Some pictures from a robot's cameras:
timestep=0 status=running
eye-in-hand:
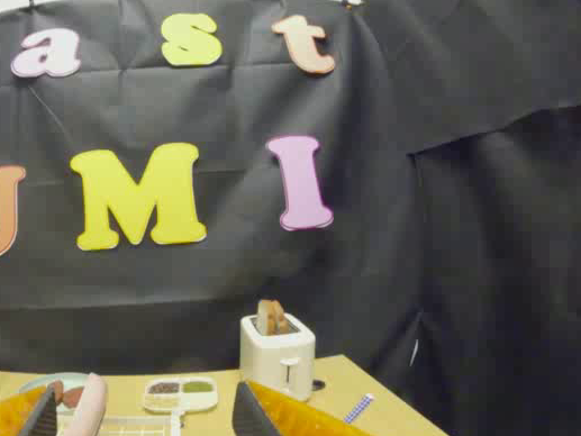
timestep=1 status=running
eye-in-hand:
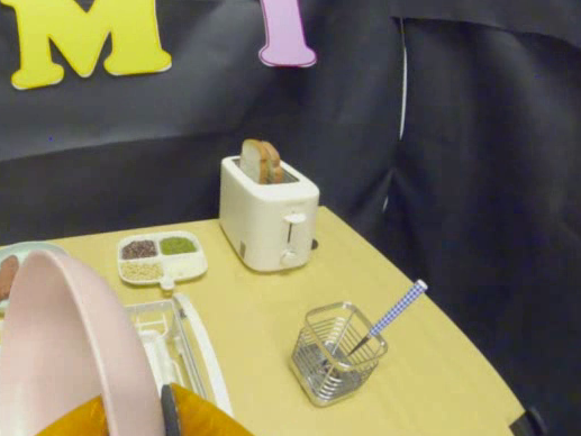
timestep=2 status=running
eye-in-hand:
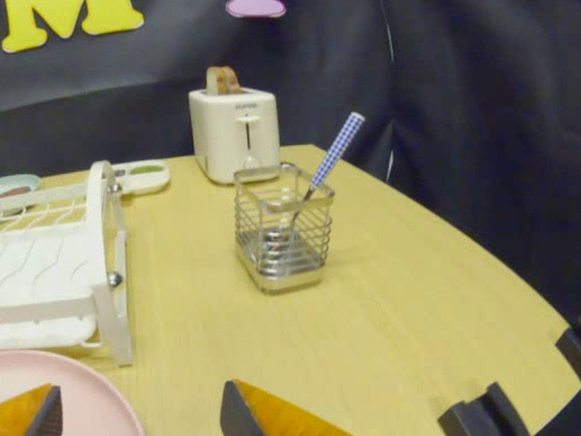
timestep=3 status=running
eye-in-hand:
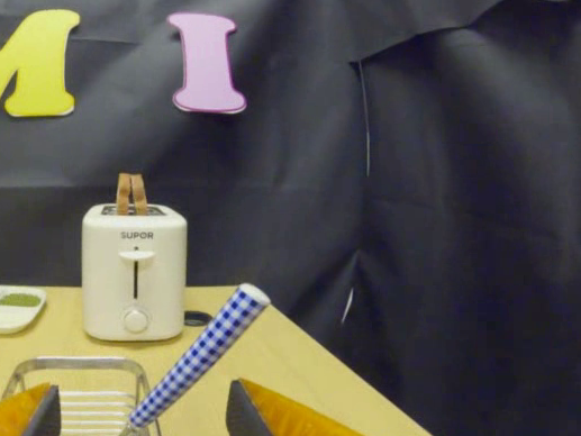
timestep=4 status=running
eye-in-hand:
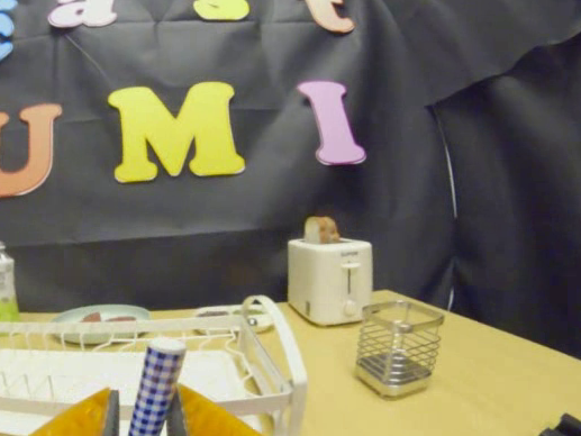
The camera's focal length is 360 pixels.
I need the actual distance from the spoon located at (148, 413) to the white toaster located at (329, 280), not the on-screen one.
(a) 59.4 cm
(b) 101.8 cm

a

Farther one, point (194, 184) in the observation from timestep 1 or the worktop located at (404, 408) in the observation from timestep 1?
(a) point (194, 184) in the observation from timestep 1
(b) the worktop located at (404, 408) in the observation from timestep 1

a

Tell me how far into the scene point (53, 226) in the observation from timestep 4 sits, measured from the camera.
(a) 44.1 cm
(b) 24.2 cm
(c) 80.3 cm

c

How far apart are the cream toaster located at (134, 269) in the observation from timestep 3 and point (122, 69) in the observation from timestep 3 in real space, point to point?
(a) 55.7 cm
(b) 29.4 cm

a

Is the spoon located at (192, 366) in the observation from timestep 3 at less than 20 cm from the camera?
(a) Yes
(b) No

a

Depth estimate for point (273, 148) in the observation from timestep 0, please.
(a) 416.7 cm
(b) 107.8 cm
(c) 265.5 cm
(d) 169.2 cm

b

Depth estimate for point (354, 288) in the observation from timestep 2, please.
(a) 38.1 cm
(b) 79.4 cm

a

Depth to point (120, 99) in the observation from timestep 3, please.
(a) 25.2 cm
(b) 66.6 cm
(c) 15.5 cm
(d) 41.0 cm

b

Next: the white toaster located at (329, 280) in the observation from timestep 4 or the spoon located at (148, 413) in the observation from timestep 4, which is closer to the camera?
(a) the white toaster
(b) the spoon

b

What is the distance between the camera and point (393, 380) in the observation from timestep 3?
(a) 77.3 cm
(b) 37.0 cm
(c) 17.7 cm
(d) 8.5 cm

a

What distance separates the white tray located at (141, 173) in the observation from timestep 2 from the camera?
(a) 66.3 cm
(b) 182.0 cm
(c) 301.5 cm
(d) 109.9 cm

a

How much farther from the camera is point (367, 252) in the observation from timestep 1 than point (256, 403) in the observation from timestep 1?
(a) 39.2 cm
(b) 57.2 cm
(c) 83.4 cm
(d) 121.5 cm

a

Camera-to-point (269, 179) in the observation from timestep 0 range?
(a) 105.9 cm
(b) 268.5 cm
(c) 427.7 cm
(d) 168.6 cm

a

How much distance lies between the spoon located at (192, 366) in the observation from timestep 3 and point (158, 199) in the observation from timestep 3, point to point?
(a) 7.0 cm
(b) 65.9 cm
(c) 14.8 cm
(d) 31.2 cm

b

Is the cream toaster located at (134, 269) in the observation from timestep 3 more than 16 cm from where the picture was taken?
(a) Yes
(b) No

a

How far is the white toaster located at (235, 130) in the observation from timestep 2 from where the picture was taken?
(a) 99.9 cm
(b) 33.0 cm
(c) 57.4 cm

c

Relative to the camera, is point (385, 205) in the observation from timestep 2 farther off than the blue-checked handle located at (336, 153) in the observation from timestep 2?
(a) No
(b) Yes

b

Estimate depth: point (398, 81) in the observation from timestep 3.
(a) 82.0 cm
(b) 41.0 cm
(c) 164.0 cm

a

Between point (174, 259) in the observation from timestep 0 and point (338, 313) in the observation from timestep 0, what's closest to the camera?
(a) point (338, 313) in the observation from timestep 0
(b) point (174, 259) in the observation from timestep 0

b

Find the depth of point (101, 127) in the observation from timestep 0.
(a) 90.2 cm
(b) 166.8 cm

a

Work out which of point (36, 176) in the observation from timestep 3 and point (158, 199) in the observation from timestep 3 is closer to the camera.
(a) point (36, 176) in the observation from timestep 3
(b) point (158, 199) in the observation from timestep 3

a

